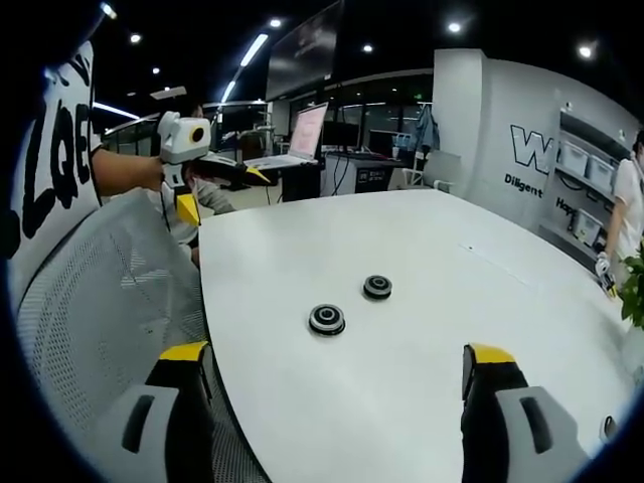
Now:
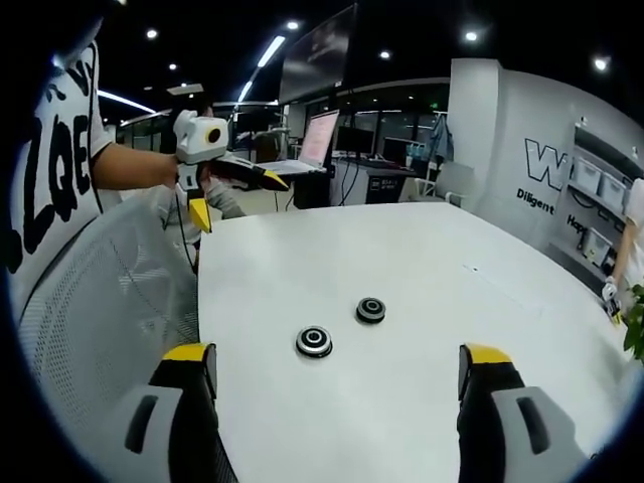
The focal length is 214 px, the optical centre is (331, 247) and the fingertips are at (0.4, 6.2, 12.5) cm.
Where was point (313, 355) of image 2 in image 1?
[327, 333]
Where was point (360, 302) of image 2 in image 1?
[367, 279]
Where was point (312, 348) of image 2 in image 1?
[325, 325]
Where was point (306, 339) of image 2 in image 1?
[319, 317]
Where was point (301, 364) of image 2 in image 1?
[315, 342]
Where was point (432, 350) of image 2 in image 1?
[438, 331]
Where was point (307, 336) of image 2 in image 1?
[320, 314]
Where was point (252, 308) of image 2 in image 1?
[257, 293]
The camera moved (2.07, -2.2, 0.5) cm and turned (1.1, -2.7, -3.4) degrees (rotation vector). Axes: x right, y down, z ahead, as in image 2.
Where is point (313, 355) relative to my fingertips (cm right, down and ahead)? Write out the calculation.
In image 1: (327, 333)
Lens distortion: small
Without the rotation = (327, 333) rotated by (-1.1, 2.7, 3.4) degrees = (332, 338)
Disparity in x = 332 - 313 = 19 px
Pixels from centre = 332 - 331 = 1 px
Depth = (focal length * move right - pixels from centre * move ahead) / disparity = (214 * 2.07 - 1 * 0.5) / 19 = (442.98 - 0.5) / 19 = 442.48 / 19 = 23.3 cm
Right of the camera ~ -2.2 cm
Down from the camera ~ 13.0 cm
From the fingertips = (right, down, depth) - fingertips = (-2.2, 13.0, 23.3) - (0.4, 6.2, 12.5) = (-2.6, 6.8, 10.8) cm
Is that point where the fingertips would close? no
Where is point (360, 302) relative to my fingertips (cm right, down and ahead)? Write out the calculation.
In image 1: (367, 279)
Lens distortion: small
Without the rotation = (367, 279) rotated by (-1.1, 2.7, 3.4) degrees = (375, 286)
Disparity in y = 286 - 302 = -16 px
Pixels from centre = 286 - 247 = 39 px
Depth = (focal length * move down - pixels from centre * move ahead) / disparity = (214 * (-2.2) - 39 * 0.5) / (-16) = (-470.8 - 19.5) / (-16) = -490.3 / (-16) = 30.6 cm
Right of the camera ~ 4.3 cm
Down from the camera ~ 8.1 cm
From the fingertips = (right, down, depth) - fingertips = (4.3, 8.1, 30.6) - (0.4, 6.2, 12.5) = (3.9, 1.9, 18.1) cm
Is that point where the fingertips would close? no
